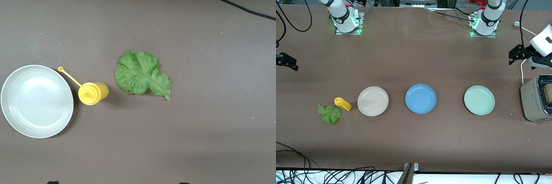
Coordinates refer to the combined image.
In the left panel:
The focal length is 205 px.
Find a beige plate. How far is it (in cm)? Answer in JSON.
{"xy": [37, 101], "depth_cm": 56.5}
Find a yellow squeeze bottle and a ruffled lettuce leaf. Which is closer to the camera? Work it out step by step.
Yellow squeeze bottle: at (92, 92), depth: about 41.5 cm
Ruffled lettuce leaf: at (141, 75), depth: about 54.7 cm
Compare the depths: 41.5 < 54.7
Closer: yellow squeeze bottle
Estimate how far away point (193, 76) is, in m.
0.556
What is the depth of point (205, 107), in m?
0.567
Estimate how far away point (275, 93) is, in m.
0.558
